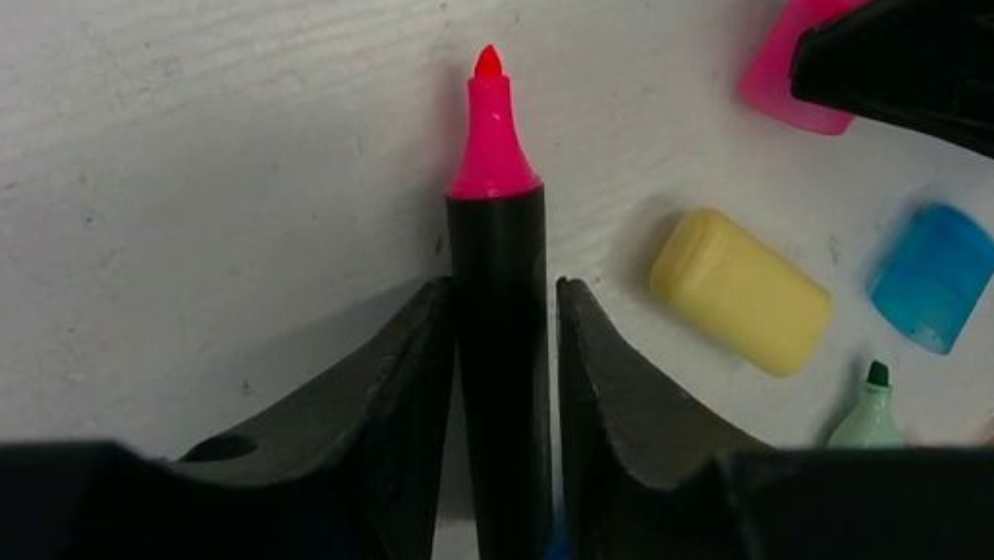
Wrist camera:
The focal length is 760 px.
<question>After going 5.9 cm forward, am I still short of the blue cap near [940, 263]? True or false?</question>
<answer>false</answer>
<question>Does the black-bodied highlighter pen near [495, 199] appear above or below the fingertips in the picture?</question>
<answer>above</answer>
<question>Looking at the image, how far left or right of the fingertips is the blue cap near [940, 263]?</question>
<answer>right 10.5 cm</answer>
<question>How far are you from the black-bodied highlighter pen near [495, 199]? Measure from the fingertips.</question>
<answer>approx. 2.6 cm</answer>
